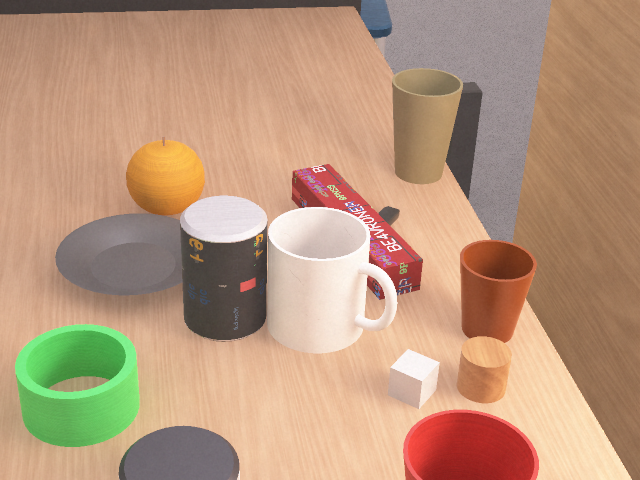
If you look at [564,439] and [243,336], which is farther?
[243,336]

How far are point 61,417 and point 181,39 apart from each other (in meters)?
0.848

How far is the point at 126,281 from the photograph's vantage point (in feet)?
3.179

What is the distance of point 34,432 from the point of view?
0.792 m

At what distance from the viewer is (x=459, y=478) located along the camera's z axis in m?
0.723

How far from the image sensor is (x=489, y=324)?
89.8 cm

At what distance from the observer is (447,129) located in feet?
3.694

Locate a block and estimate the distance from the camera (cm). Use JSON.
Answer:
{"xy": [413, 378], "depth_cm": 82.6}

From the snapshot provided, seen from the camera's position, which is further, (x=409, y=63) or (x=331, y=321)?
(x=409, y=63)

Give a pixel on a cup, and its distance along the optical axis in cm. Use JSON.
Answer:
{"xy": [423, 122], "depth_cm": 111.0}

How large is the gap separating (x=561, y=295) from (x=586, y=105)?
0.339m

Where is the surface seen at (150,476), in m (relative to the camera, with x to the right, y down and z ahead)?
(-0.118, 0.164, 0.716)

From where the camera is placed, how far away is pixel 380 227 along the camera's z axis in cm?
100.7

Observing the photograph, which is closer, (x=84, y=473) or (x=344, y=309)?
(x=84, y=473)

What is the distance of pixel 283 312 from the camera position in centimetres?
88.4

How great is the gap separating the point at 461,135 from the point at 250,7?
1014 millimetres

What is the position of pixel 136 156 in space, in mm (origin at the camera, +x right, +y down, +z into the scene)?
(-187, -85, 1051)

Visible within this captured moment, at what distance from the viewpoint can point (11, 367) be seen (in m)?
0.863

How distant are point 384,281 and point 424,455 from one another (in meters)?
0.191
